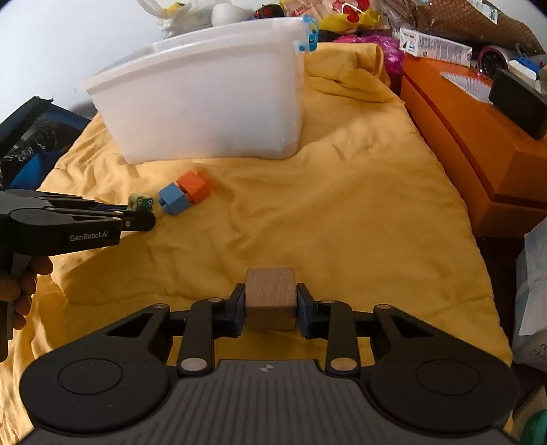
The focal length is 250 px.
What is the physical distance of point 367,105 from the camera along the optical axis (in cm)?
32.5

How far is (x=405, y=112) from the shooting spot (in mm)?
301

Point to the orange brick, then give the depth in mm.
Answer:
(194, 186), 238 mm

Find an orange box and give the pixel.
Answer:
(471,136)

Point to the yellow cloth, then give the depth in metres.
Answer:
[342, 223], 0.201 metres

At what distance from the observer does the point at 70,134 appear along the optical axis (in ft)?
2.283

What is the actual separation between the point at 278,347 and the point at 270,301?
0.046m

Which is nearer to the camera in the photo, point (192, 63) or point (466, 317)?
point (466, 317)

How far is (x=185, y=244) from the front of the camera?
0.695 ft

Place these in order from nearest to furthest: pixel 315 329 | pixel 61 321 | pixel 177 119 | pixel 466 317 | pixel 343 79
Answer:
pixel 315 329 → pixel 466 317 → pixel 61 321 → pixel 177 119 → pixel 343 79

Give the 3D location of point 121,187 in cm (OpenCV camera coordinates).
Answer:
(-18.7, -5.4, 27.4)

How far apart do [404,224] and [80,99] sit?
1.231m

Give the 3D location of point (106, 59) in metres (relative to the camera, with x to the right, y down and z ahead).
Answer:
(-0.613, -0.631, 0.631)

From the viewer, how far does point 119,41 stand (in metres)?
0.582

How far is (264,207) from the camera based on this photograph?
0.227m

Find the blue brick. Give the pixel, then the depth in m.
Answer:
[173, 199], 0.228 m

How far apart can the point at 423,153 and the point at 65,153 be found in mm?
1093

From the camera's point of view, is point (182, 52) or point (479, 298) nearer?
point (479, 298)

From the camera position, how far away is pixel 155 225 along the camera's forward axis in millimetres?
229

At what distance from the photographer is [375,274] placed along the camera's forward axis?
0.170 m

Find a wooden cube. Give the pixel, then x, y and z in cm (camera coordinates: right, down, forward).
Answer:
(270, 297), at (-0.1, 3.4, 12.5)

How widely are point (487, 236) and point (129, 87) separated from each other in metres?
0.390
